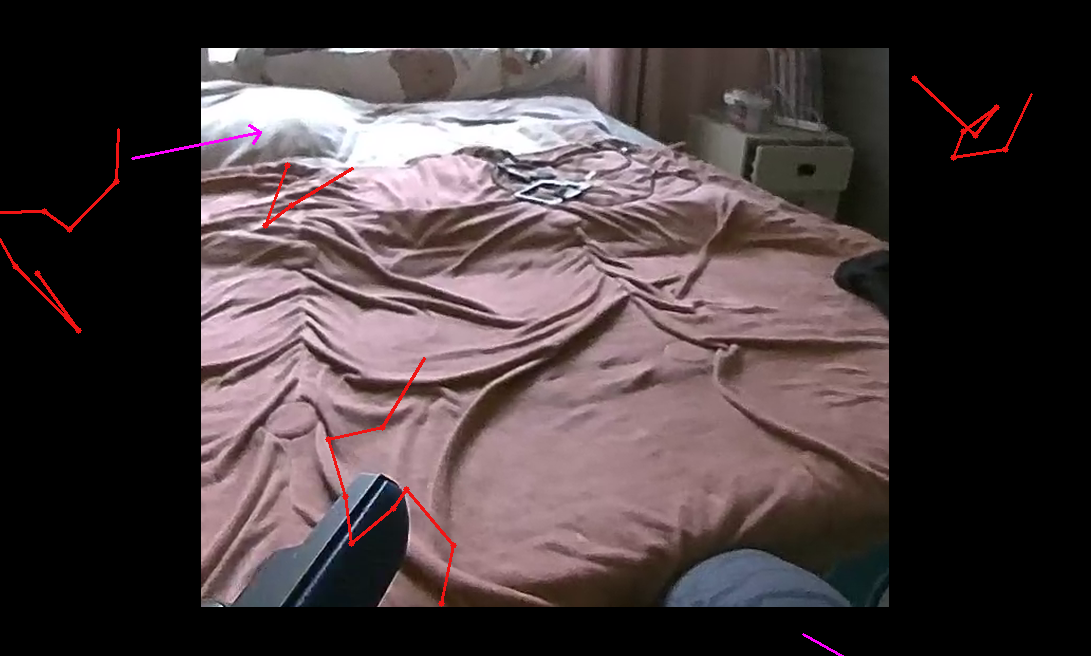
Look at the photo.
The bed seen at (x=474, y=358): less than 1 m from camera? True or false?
true
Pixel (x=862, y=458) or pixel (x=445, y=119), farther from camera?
pixel (x=445, y=119)
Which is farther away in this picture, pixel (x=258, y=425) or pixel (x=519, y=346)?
pixel (x=519, y=346)
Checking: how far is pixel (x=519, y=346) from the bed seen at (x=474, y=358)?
around 0.048 m
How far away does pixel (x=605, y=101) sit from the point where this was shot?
around 1.853 m
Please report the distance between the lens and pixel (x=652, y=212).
around 0.924 m
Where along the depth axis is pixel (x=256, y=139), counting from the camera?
around 1.144 m
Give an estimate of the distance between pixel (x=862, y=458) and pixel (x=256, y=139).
around 1.165 m
